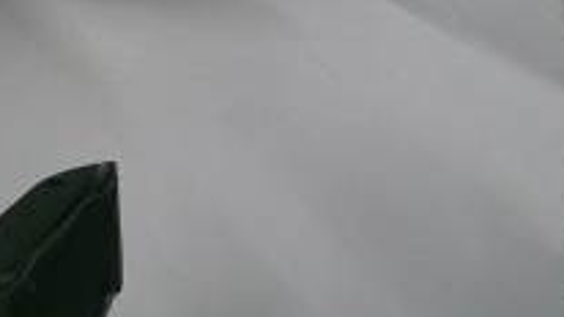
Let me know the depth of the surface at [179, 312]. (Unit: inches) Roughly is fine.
approximately 6 in

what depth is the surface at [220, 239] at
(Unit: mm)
approximately 160 mm

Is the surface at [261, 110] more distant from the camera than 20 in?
no

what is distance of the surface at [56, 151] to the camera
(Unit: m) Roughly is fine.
approximately 0.19 m

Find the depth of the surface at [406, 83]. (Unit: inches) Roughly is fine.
approximately 7 in

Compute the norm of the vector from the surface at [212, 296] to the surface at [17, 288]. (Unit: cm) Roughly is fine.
approximately 9 cm

